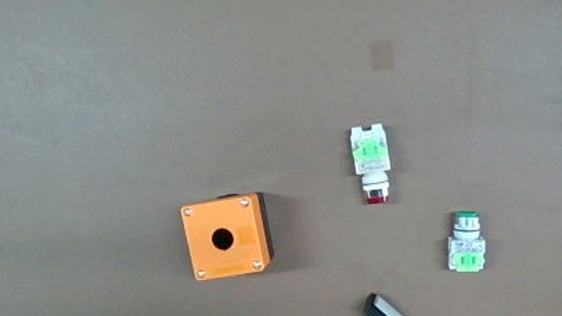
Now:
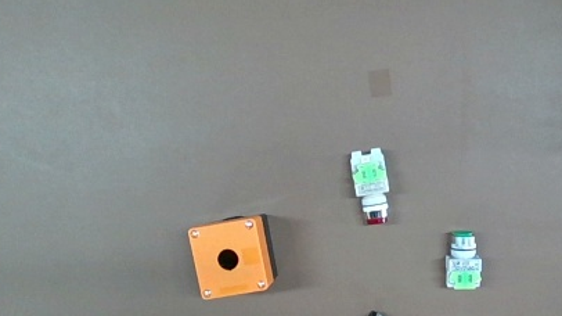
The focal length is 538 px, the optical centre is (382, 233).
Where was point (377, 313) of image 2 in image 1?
[376, 296]
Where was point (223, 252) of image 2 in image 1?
[217, 232]
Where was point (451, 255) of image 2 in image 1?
[454, 236]
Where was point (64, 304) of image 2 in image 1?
[53, 283]
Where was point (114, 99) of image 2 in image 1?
[102, 69]
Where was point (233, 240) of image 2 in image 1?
[228, 219]
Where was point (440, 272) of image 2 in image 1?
[443, 253]
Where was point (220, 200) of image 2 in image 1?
[214, 177]
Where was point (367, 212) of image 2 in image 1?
[367, 191]
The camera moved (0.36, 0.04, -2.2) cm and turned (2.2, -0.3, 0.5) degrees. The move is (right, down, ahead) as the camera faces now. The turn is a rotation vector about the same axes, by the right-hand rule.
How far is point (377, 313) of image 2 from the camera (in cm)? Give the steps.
Same point in image 1: (376, 296)
Lens distortion: small
Corrected for the turn = (376, 296) rotated by (-2.2, 0.3, -0.5) degrees = (379, 317)
Parallax in y = 317 - 313 = 4 px, too small to triangulate
Depth by eye ≈ 62.0 cm
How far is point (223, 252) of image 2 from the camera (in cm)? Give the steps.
Same point in image 1: (217, 232)
Lens distortion: small
Corrected for the turn = (217, 232) rotated by (-2.2, 0.3, -0.5) degrees = (220, 254)
Parallax in x = 220 - 223 = -3 px, too small to triangulate
Depth by eye ≈ 55.8 cm
